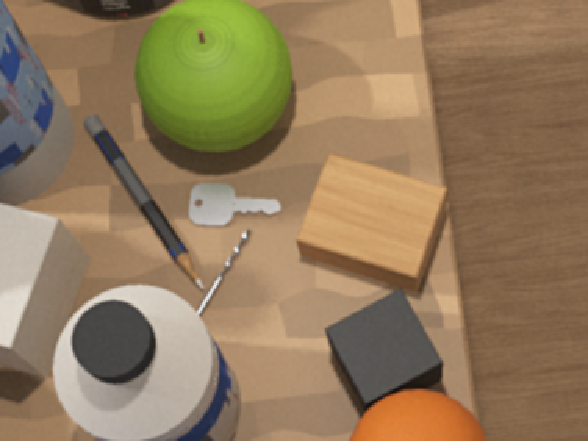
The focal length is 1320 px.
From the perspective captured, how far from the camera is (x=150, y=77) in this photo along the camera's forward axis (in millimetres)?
622

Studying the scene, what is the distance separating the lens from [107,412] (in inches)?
20.70

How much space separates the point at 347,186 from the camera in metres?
0.630

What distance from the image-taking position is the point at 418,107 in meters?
0.669

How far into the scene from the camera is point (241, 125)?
62.4 centimetres

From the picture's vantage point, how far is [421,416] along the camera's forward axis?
1.845ft

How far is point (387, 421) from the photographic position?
565 millimetres
